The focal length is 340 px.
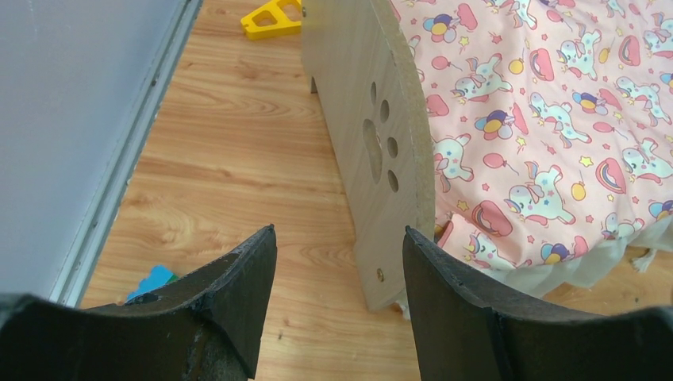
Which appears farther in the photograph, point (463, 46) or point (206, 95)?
point (206, 95)

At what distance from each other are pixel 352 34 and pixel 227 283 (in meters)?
0.23

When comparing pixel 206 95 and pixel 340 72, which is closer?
pixel 340 72

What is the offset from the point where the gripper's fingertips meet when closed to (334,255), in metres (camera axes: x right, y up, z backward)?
(-0.008, -0.055, -0.257)

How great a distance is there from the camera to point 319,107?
499 millimetres

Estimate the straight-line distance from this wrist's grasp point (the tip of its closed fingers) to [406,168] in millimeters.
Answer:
76

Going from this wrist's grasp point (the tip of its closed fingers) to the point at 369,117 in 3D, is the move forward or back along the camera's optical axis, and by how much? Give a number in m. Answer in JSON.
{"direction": "forward", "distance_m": 0.106}

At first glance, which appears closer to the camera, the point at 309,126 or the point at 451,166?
the point at 451,166

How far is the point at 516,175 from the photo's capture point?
290 millimetres

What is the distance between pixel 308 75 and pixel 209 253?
0.28 m

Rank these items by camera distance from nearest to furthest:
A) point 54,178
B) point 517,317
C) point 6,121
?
point 517,317 → point 6,121 → point 54,178

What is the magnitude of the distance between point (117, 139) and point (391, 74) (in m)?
0.45

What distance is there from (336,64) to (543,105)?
0.664 ft

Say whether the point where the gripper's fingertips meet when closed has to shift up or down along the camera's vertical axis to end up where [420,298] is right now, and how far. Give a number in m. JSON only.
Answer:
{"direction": "down", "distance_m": 0.018}

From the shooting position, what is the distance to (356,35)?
0.25m

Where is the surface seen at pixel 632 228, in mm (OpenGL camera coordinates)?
(255, -31, -297)

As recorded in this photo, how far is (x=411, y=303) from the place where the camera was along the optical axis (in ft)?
0.42

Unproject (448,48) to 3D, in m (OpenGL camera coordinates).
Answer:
(0.109, 0.150, -0.353)

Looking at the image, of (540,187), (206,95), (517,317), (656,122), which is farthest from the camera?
(206,95)

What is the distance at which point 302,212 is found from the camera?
42.5 centimetres

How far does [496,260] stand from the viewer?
10.66 inches

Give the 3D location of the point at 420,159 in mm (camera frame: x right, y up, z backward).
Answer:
(43, 20, -193)

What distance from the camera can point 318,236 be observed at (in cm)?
41.5

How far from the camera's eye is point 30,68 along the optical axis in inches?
13.41

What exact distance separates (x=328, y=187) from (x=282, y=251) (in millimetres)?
101

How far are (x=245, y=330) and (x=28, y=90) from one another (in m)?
0.40

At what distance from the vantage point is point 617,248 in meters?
0.31
